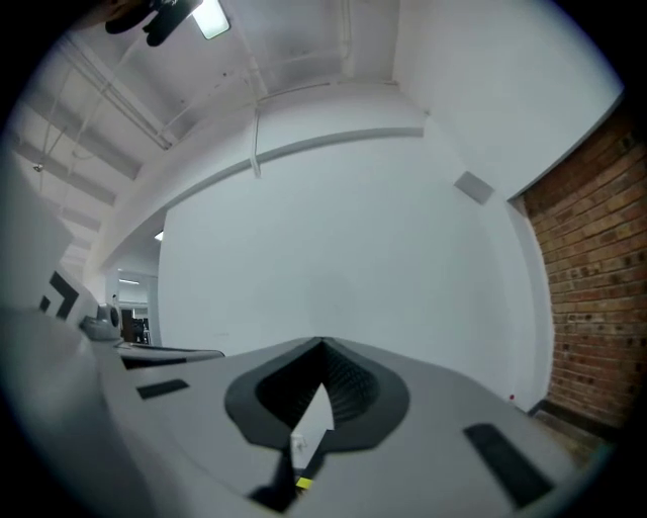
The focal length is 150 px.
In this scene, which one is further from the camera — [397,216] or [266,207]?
[266,207]

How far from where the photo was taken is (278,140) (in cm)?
90.0

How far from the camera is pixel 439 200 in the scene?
710 mm

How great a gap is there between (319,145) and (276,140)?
1.046 ft

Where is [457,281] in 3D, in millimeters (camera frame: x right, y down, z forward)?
(644, 111, 602)

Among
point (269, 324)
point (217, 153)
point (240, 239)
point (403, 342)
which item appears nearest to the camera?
point (403, 342)

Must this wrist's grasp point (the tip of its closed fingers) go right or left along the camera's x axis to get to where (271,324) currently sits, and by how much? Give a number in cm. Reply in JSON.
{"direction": "left", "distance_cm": 25.0}

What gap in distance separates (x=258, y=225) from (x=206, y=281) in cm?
47.2

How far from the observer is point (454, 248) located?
0.641 metres

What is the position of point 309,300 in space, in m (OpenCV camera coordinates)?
(-0.068, 0.193, 0.685)

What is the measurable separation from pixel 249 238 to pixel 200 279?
42.5 cm

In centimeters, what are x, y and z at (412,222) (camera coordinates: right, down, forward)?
(44.8, -18.8, 70.3)

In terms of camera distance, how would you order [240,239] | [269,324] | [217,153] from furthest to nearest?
1. [217,153]
2. [240,239]
3. [269,324]

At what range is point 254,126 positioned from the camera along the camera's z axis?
38.41 inches

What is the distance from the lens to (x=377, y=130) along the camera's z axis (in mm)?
826

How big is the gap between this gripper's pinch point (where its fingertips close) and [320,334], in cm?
60.6

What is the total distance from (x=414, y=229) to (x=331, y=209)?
0.440 meters

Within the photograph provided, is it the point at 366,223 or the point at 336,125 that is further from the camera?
the point at 336,125

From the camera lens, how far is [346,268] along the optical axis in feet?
2.283

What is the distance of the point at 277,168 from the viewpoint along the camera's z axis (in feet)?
2.974

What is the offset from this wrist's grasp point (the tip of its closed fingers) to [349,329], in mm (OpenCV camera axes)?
(114, 255, 524)

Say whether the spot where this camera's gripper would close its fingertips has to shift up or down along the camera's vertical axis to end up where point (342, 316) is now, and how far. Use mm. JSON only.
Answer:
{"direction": "down", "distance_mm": 200}

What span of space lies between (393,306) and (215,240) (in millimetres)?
1066

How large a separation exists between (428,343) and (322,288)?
0.548 m

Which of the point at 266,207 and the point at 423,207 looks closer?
the point at 423,207

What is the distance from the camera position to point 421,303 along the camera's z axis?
609 millimetres

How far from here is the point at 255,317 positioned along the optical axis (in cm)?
70.1
